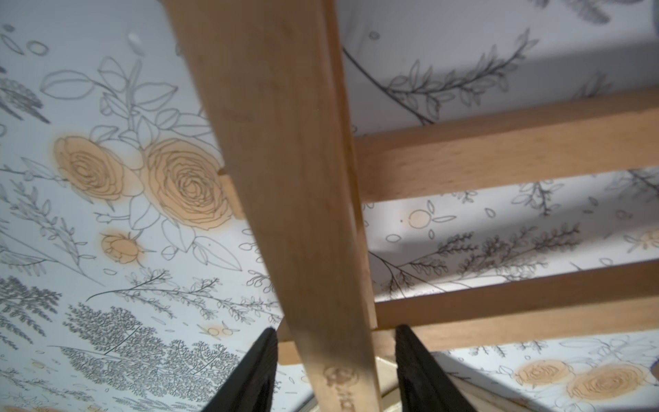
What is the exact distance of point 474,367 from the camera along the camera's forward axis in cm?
14.2

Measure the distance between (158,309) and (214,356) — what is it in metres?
0.048

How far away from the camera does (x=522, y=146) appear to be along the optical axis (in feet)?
0.224

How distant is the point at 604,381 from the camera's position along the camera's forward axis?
0.141 meters

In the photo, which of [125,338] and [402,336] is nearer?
[402,336]

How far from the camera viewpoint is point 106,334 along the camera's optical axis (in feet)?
0.498

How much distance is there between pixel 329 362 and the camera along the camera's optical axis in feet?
0.275

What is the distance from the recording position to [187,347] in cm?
15.2

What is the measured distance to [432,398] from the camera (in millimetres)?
61

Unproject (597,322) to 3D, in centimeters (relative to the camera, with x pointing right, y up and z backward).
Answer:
(10.0, -4.2, -8.7)

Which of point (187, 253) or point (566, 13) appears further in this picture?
point (187, 253)

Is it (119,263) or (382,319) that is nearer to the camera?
(382,319)

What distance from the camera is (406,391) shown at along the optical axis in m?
0.082

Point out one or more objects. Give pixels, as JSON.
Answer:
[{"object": "easel", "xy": [285, 178]}]

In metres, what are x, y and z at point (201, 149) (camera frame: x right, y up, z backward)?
(-0.050, 0.020, -0.088)

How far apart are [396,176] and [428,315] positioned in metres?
0.057

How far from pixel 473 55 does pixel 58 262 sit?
0.208 metres

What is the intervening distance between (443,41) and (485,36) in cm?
1.1
